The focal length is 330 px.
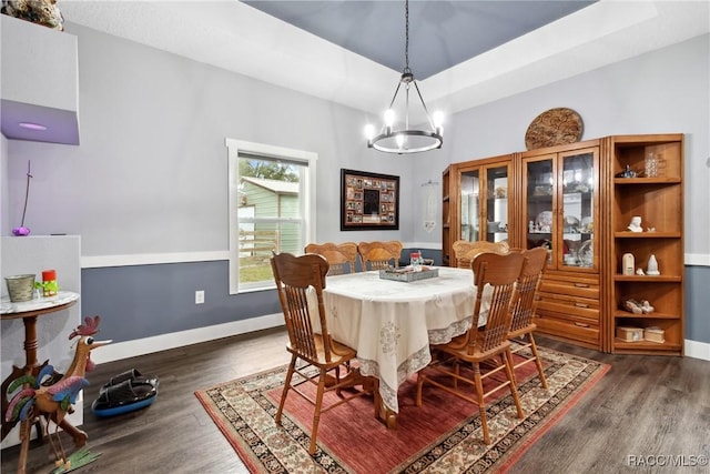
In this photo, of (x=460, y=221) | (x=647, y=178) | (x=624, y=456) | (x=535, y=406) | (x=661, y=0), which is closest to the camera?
(x=624, y=456)

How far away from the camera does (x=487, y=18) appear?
3.02m

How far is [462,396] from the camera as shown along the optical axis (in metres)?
1.76

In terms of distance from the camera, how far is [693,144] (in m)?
2.84

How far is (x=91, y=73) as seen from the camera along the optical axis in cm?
266

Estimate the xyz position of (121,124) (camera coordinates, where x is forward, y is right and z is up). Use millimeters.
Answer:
(2801, -1993, 956)

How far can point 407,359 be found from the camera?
66.4 inches

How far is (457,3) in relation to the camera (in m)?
2.81

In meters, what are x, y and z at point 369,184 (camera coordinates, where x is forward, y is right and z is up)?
(4.59, 0.21, 0.73)

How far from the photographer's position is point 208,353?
9.62 feet

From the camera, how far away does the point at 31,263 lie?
1.79m

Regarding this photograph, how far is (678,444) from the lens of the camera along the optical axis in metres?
1.69

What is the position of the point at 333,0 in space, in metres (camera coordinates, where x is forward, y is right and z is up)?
(2.80, -0.18, 2.02)

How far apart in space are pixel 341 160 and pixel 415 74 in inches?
55.7

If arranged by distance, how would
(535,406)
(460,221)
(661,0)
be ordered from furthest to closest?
1. (460,221)
2. (661,0)
3. (535,406)

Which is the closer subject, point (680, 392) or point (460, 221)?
point (680, 392)

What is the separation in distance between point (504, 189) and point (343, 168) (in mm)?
1974

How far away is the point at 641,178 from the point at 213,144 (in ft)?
13.2

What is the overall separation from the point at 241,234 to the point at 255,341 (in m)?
1.13

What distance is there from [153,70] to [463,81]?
127 inches

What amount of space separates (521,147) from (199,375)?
405cm

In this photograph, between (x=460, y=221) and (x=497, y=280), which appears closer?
(x=497, y=280)
